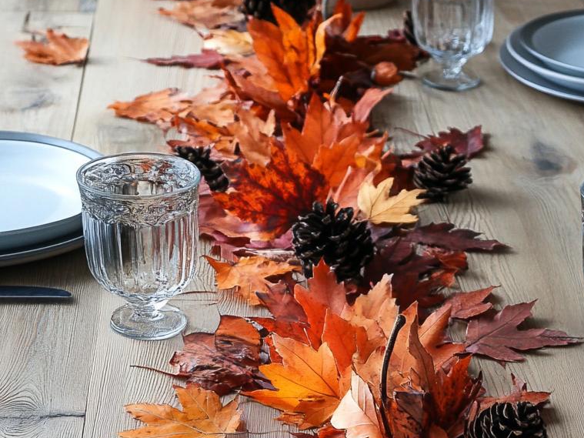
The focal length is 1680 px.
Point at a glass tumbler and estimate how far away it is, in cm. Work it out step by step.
Pixel: (141, 236)
Opposite edges: (135, 154), (151, 338)
Size in the image = sqrt((151 - 135)**2 + (338 - 154)**2) = 185 px
Real size ~ 13.1 cm
Distance from the camera = focal length * real size / size in the image = 1680 * 13.1 / 185 = 119.0 cm
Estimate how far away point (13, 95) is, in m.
1.64
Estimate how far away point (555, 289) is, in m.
1.28
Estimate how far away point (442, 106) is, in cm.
163.8
